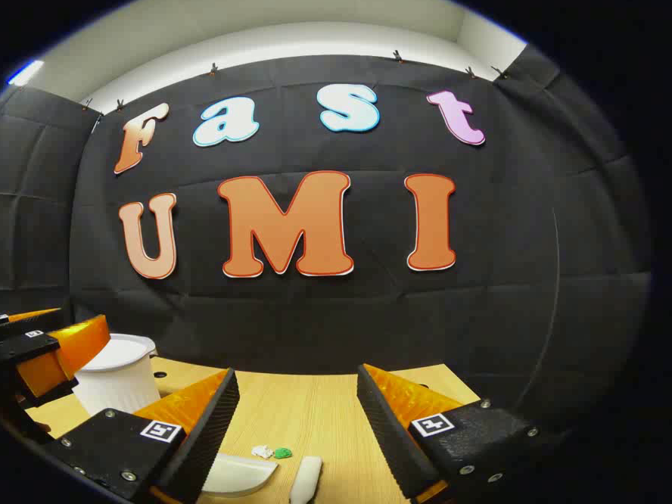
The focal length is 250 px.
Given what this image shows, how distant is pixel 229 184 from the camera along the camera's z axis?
0.654 m

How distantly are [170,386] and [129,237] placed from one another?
61.6 cm

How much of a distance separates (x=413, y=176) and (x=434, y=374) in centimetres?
68.7

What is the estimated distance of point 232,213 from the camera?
655 millimetres

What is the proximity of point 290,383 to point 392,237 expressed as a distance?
22.27 inches

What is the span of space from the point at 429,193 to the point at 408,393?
0.697m

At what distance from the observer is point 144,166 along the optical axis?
0.658m

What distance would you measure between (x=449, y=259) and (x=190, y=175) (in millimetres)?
885

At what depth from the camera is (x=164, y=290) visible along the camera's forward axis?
652 millimetres

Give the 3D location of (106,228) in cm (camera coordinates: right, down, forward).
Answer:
(-90.3, -12.7, 63.7)

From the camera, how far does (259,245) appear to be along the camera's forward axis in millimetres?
666

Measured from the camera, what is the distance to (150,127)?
2.168ft

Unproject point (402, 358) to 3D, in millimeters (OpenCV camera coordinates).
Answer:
(227, 375, 687)

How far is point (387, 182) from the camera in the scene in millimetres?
686

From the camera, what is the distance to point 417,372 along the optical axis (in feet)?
2.156

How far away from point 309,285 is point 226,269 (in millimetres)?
250

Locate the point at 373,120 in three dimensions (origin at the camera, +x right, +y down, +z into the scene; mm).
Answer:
(147, -492, 694)

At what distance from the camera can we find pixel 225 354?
0.659 meters
